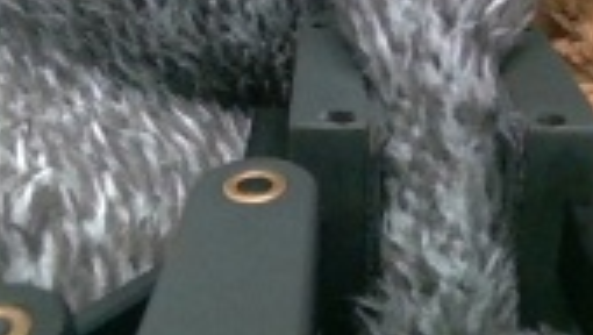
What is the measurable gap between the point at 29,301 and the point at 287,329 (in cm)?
2.4

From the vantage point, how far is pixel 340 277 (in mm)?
89

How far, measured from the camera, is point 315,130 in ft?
0.272

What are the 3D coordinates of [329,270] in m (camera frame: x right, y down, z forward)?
(0.004, 0.012, 0.089)

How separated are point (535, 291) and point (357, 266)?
0.020m

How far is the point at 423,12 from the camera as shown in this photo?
90 millimetres

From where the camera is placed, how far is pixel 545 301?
86 mm

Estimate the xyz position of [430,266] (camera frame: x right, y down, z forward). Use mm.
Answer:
(15, 11, 86)

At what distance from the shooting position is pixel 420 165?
88 mm

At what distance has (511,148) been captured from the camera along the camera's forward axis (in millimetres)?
86

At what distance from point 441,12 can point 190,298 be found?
0.047 meters

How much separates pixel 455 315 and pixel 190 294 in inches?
1.32

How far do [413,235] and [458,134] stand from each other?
0.013 meters

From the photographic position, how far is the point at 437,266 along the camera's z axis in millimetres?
85

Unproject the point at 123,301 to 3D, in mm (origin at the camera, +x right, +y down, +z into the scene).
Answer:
(-17, 13, 79)

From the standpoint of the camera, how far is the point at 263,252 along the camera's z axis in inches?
2.71

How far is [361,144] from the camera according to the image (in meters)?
0.083
